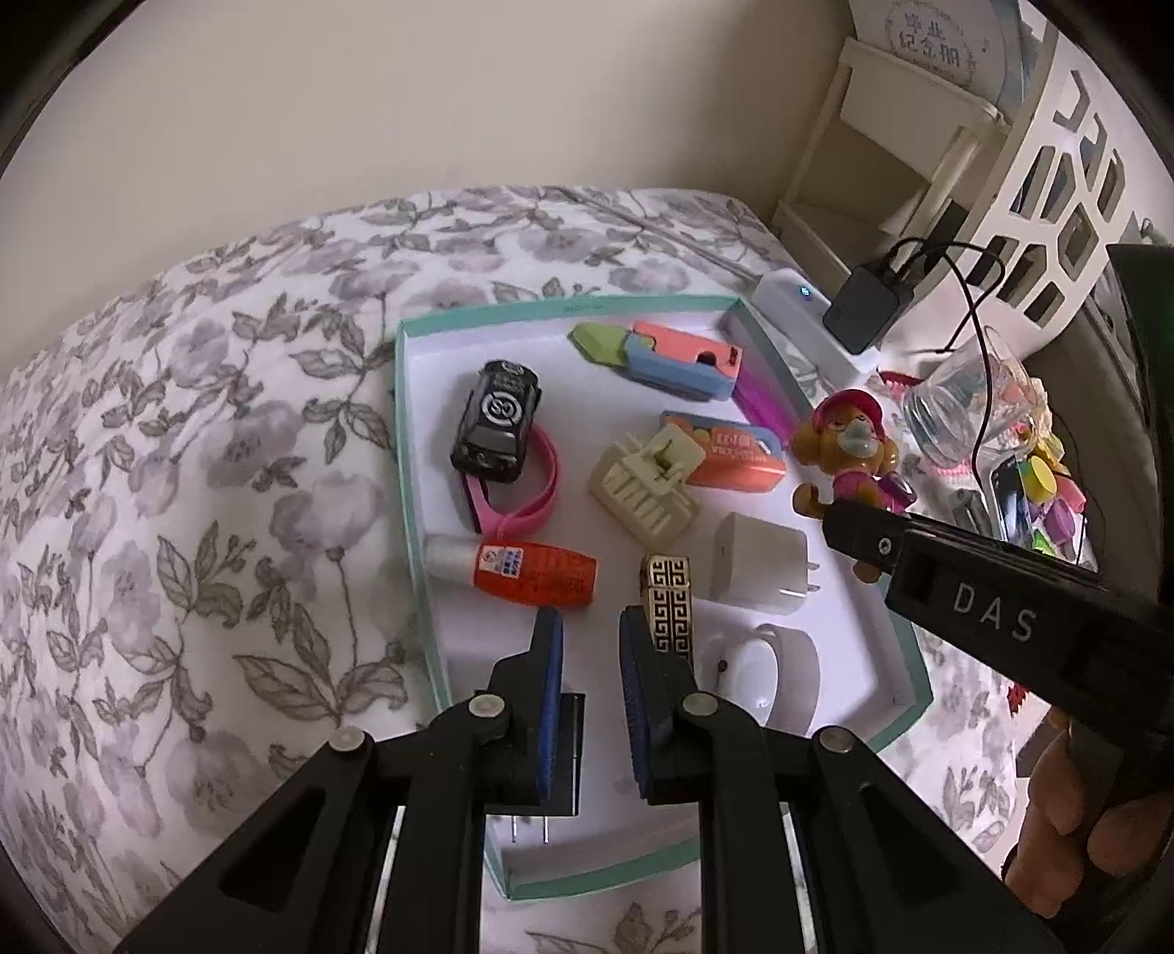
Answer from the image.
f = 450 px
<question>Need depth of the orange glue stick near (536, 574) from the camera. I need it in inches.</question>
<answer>7.3 inches or so.</answer>
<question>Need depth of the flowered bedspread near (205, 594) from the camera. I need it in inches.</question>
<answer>6.8 inches or so.</answer>
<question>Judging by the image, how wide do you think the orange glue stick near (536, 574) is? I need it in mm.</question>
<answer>Maybe 24 millimetres.</answer>
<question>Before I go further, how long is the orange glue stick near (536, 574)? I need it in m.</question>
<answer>I'd say 0.075 metres.</answer>
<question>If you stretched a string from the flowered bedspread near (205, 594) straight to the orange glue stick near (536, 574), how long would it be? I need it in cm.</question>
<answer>Looks like 18.3 centimetres.</answer>
